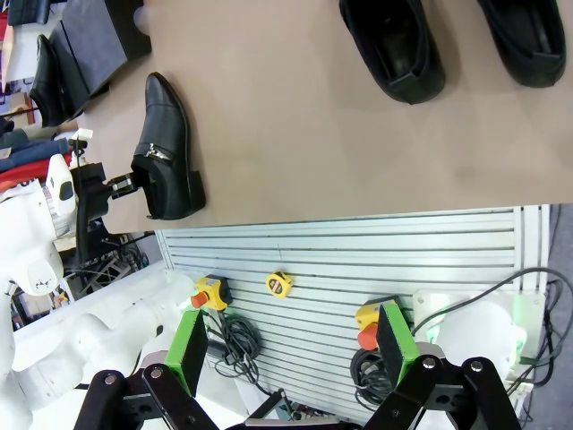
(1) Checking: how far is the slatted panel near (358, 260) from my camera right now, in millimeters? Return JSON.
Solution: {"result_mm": 606}
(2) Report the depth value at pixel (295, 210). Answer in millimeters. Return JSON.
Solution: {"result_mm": 480}
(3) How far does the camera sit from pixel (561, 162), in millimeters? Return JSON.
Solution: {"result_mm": 250}
